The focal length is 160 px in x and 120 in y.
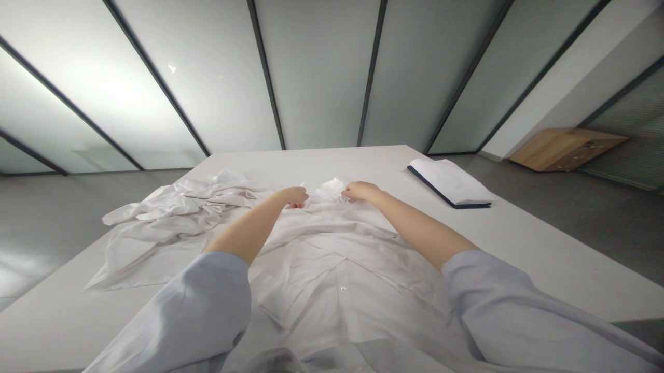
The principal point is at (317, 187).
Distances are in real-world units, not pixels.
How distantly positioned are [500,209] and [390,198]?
408mm

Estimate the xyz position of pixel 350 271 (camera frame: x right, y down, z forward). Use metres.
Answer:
(0.068, 0.229, 0.331)

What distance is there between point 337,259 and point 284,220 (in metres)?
0.194

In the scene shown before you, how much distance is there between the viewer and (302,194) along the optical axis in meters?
0.449

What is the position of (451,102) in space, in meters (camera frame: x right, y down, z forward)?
(1.508, -1.275, 1.810)

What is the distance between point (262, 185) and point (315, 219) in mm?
291

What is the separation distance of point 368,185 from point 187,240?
0.515 m

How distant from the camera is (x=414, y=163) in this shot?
0.696 m

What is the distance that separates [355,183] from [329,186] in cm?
13.5

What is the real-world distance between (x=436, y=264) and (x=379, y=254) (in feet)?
0.361

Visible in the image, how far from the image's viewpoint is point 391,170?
0.729 meters

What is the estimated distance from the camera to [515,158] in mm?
2423

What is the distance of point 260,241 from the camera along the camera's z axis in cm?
30.9

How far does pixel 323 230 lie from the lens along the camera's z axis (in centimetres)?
40.8

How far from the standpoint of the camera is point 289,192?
1.350 feet

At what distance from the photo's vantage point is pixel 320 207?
490mm

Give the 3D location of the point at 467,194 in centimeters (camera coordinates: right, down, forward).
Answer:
(47.4, 2.9, 50.9)

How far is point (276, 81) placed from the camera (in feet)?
5.160
